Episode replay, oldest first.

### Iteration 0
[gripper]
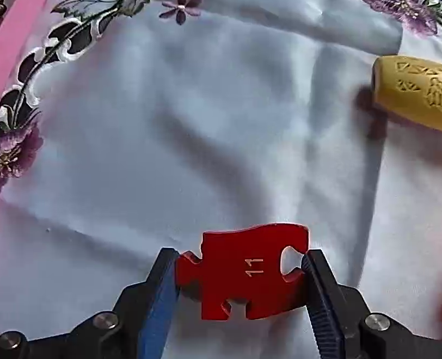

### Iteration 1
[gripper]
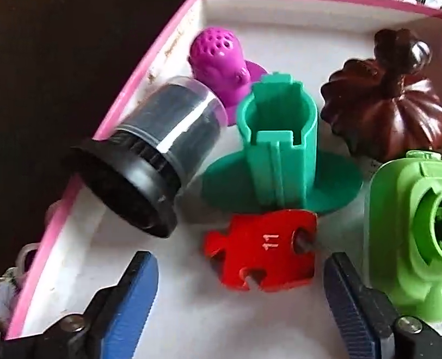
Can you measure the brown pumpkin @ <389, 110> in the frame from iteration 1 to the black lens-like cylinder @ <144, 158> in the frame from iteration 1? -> roughly 10.5cm
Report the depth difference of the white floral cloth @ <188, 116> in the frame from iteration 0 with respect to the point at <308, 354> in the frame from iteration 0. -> roughly 4.6cm
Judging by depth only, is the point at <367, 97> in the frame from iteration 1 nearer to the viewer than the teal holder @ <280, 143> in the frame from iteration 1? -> no
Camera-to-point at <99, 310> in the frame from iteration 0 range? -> roughly 12.9cm
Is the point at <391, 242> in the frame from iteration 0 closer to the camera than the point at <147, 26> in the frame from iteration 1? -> yes
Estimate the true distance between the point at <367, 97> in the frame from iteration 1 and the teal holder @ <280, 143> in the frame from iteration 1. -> roughly 5.8cm
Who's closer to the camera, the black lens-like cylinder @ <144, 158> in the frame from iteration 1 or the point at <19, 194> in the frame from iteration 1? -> the black lens-like cylinder @ <144, 158> in the frame from iteration 1
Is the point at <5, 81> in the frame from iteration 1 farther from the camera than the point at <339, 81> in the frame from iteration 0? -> yes
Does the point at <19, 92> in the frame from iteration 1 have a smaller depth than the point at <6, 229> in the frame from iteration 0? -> no
